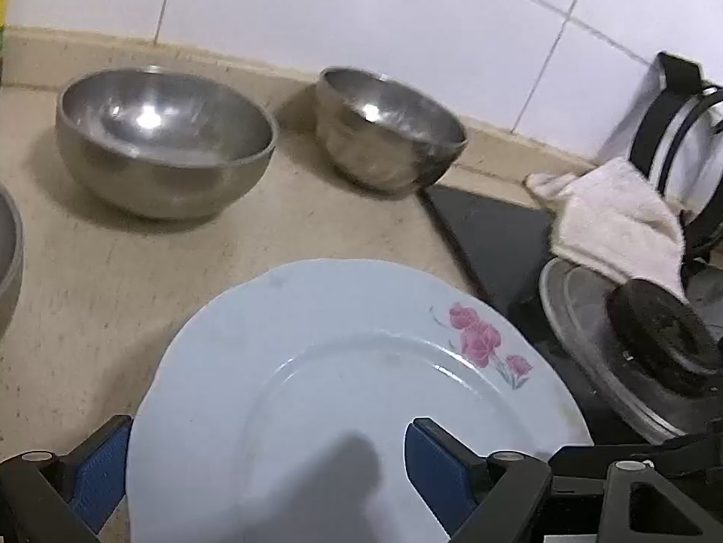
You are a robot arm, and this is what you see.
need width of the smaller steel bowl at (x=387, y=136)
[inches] 3.9 inches
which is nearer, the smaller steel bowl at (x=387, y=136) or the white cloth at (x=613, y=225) the smaller steel bowl
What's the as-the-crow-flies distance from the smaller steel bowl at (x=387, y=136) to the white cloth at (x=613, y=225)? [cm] 24.4 centimetres
